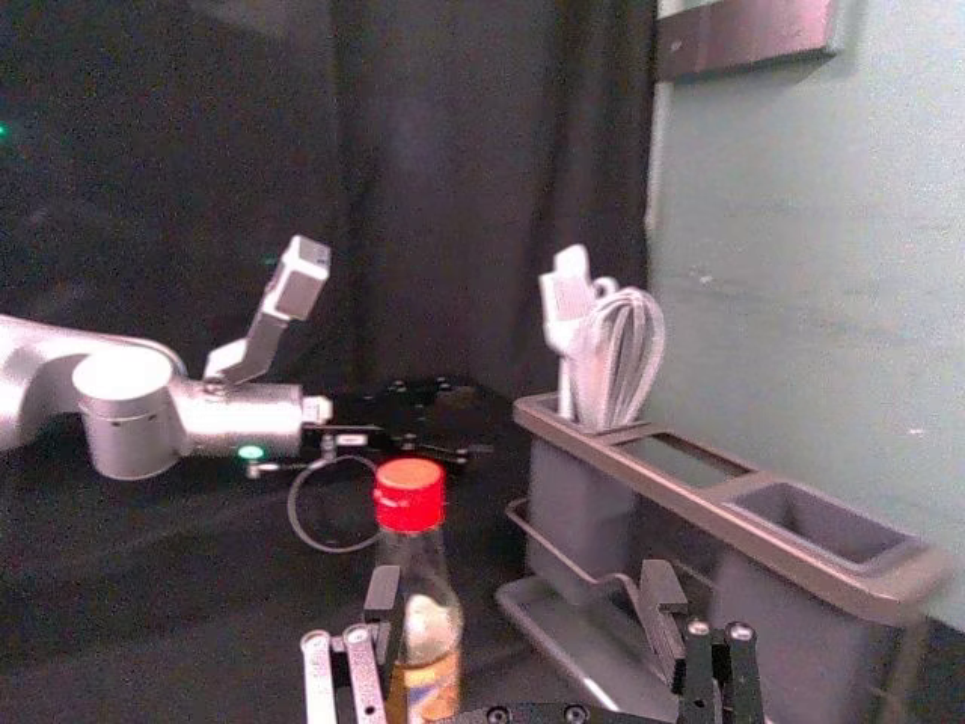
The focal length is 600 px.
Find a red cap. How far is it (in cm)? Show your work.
Location: (410, 486)
Edge pixels: (409, 459), (409, 531)
Span in the image = 531 - 459 = 72 px
Physical span ≈ 3.2 cm
Distance = focal length * physical span / span in the image = 600 * 3.2 / 72 = 26.7 cm
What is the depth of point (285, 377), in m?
0.884
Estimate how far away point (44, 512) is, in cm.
54.2
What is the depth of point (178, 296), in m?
0.792
